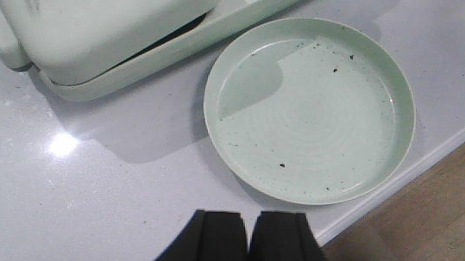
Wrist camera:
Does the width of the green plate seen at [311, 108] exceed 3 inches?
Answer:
yes
